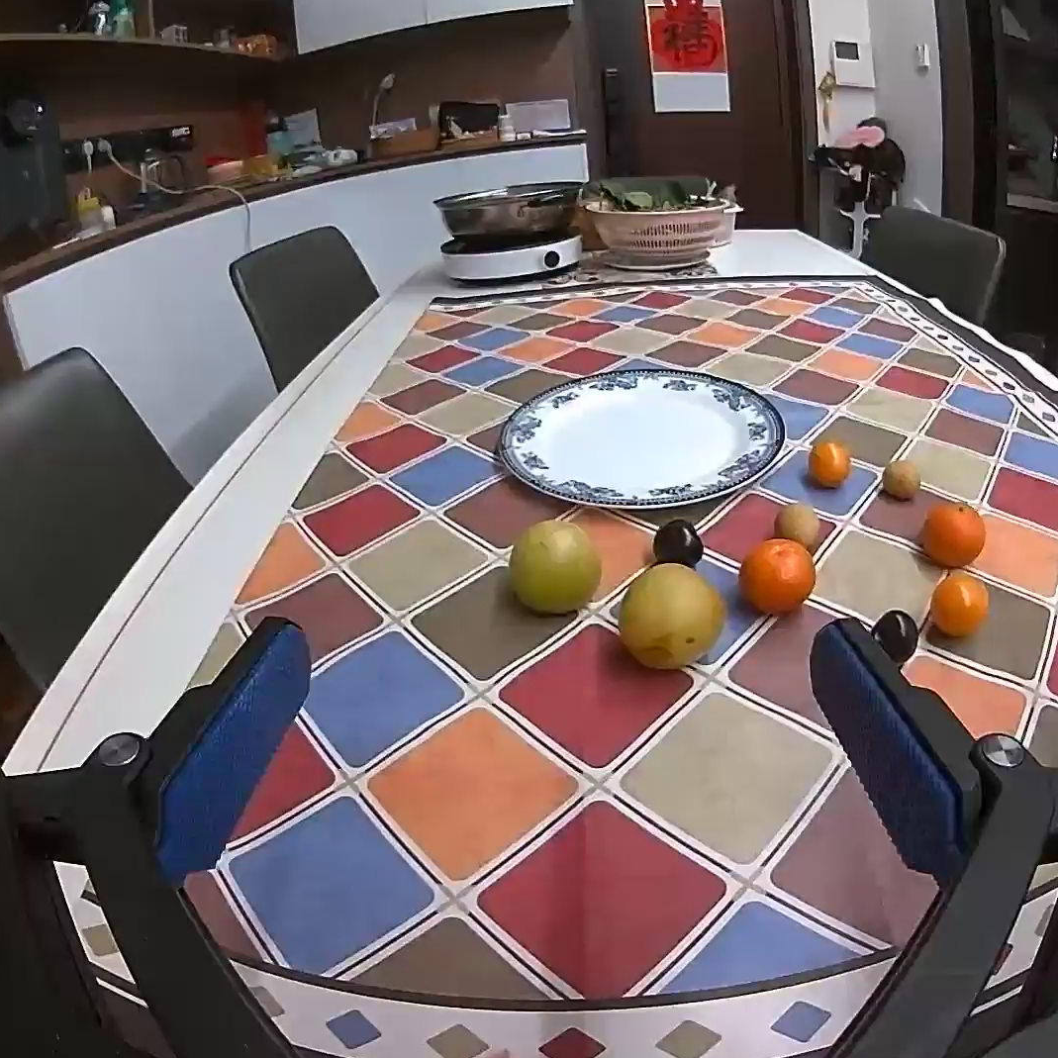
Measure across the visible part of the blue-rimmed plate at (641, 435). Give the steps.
Physical span ≈ 21.2 cm
Edges: (503, 430), (780, 445)
Apparent span = √((780 − 503)² + (445 − 430)²) = 277 px
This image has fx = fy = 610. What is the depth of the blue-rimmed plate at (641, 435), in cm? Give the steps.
Depth = focal length × physical span / apparent span = 610 × 21.2 / 277 = 46.7 cm
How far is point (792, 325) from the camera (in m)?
0.69
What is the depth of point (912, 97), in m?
1.70
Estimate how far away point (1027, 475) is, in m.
0.37
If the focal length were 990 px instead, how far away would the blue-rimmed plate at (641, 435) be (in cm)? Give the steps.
Depth = focal length × physical span / apparent span = 990 × 21.2 / 277 = 75.8 cm
